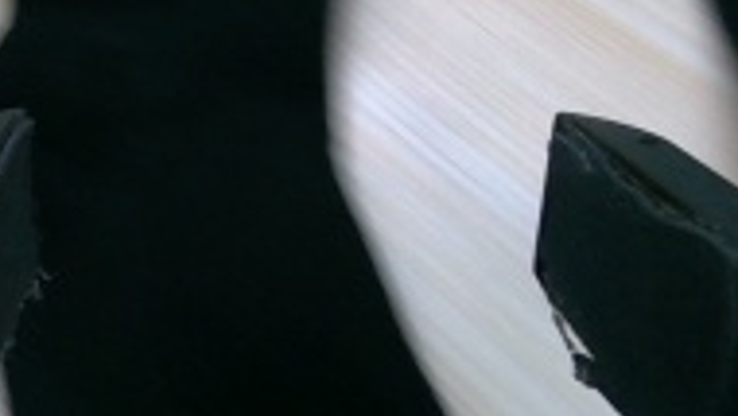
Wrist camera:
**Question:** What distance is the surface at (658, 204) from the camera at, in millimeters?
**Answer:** 85mm

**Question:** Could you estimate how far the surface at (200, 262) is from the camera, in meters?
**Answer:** 0.16m

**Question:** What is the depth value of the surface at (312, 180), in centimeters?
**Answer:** 17cm

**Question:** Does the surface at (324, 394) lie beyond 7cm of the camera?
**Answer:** yes

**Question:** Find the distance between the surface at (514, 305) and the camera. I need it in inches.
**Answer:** 6in

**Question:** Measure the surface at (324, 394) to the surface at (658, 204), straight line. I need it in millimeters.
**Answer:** 85mm

